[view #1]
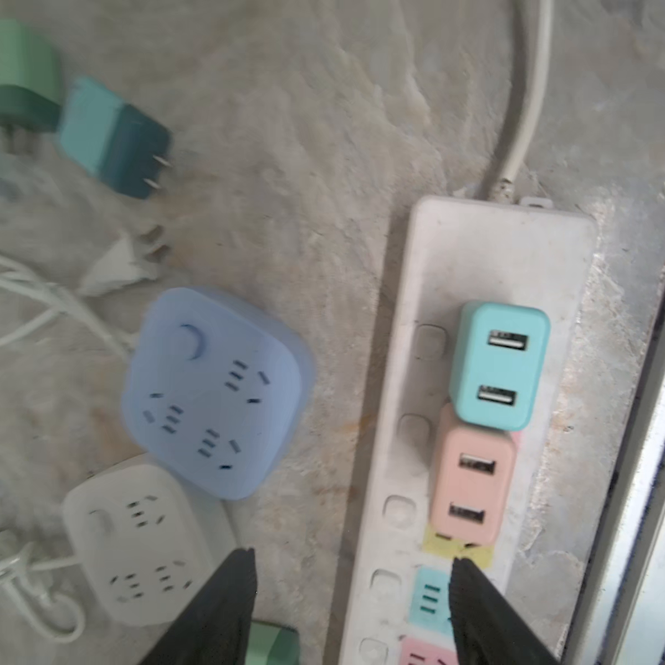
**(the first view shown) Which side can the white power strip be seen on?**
Right

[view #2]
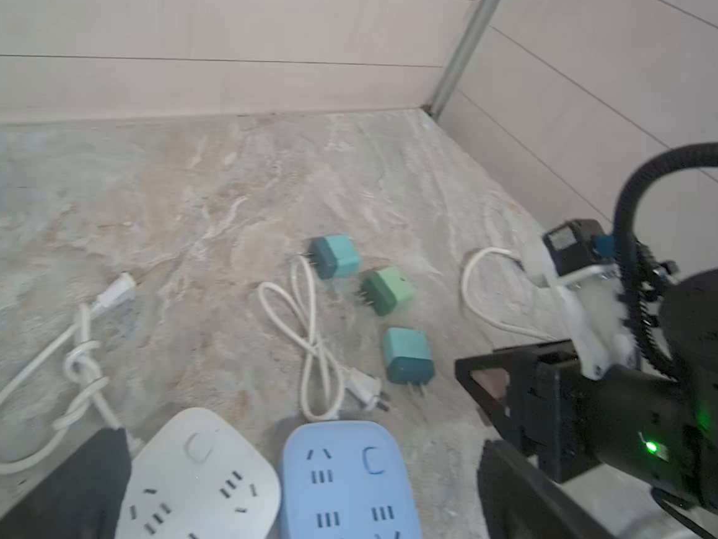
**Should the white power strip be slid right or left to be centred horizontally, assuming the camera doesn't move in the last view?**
Right

